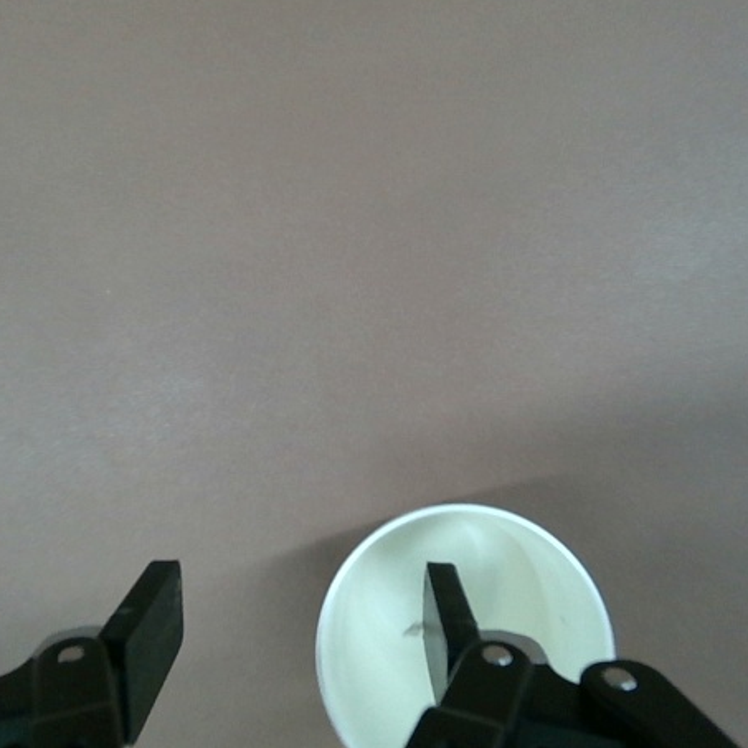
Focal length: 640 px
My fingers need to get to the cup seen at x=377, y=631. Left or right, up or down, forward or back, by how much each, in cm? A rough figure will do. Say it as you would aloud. two centimetres right, four centimetres down, seven centimetres forward
